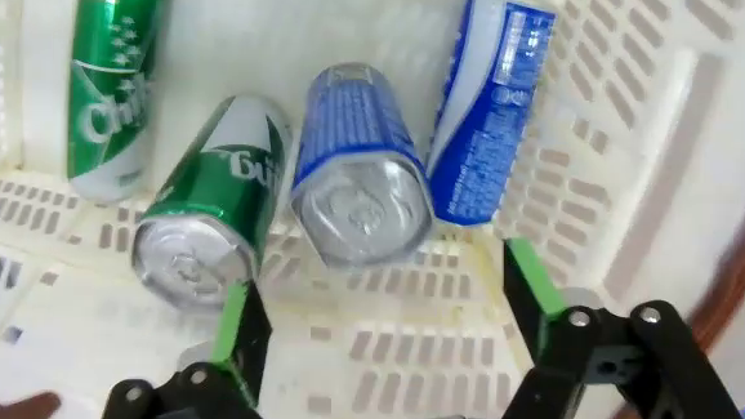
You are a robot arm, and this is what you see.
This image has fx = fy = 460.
breadth of the blue-and-white can at (491, 106) ... 48mm
the blue-and-white can at (491, 106) camera distance ... 242mm
more distant: the blue can at (356, 164) or the green can at (111, 83) ... The green can
